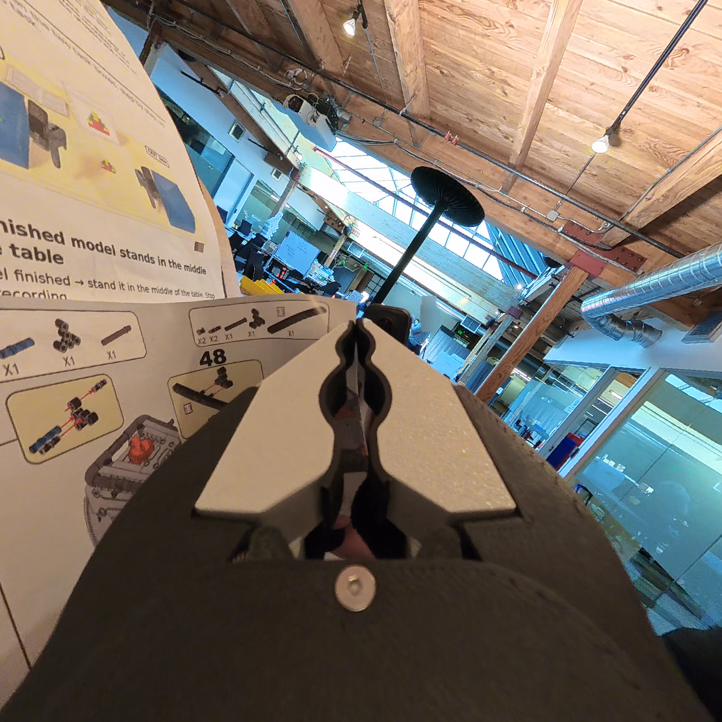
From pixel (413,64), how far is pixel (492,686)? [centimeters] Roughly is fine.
417 cm.
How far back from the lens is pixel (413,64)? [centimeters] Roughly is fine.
308 cm.
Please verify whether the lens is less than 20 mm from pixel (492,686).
No.
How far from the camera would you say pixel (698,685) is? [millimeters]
232 mm.
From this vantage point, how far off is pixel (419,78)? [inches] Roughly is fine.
129 in.
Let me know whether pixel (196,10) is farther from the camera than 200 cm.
Yes.
